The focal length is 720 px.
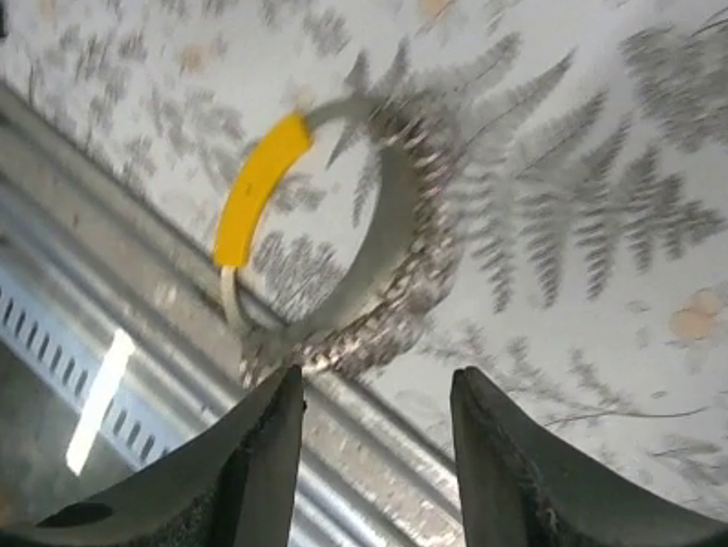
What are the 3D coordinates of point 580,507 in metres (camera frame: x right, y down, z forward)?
(0.023, 0.025, 0.075)

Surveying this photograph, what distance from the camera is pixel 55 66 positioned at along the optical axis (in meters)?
0.374

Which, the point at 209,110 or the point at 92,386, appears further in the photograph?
the point at 92,386

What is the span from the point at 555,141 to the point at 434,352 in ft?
0.326

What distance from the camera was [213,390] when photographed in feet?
1.186

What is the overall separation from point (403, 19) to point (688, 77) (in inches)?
4.33

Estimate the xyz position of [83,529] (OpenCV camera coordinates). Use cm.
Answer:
(-2.6, 2.4, 6.6)

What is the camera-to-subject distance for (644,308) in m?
0.262

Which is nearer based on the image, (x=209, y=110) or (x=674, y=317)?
(x=674, y=317)

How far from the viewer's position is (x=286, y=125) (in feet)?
1.028

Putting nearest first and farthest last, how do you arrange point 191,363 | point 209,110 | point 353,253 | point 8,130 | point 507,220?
point 507,220, point 353,253, point 209,110, point 191,363, point 8,130

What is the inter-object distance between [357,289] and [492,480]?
22.2cm

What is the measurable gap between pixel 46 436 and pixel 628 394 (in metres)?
0.332

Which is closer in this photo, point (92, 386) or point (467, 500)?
point (467, 500)

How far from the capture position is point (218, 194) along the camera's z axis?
13.41 inches

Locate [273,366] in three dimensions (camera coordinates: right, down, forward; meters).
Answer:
(-0.043, 0.044, 0.341)

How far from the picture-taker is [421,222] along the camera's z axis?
0.296 meters

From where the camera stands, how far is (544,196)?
0.272m

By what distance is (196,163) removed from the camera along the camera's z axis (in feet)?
1.126

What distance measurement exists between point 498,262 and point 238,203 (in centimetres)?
12.3

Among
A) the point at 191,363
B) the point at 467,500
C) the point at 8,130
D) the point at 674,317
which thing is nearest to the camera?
the point at 467,500

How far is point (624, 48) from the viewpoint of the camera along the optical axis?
0.251 metres

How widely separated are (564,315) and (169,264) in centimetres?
19.6
